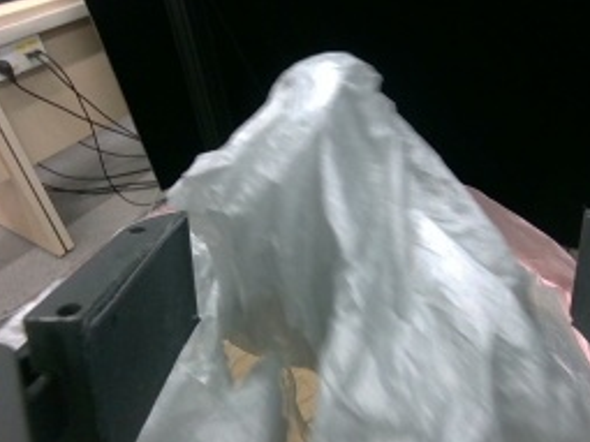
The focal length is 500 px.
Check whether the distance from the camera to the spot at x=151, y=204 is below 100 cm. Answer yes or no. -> no
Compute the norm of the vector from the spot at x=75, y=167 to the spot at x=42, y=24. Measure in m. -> Roughly 0.845 m.
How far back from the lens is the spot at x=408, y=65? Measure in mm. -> Estimated at 949 mm.
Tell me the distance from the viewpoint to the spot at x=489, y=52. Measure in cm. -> I'd say 81.7 cm.
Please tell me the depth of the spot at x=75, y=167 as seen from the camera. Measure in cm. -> Approximately 218.1 cm.
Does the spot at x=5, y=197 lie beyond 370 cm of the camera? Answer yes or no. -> no
